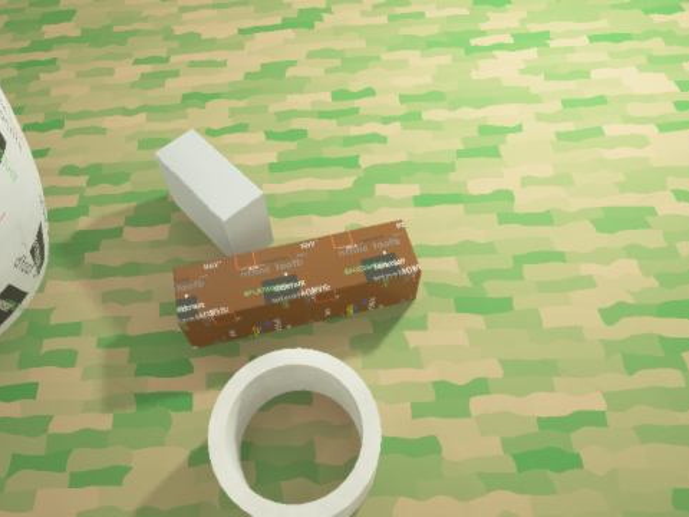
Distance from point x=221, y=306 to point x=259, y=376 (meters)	0.055
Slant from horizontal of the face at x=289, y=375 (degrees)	90
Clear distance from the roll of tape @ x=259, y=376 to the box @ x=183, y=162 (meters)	0.094
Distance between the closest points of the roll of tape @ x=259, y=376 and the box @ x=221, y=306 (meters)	0.035
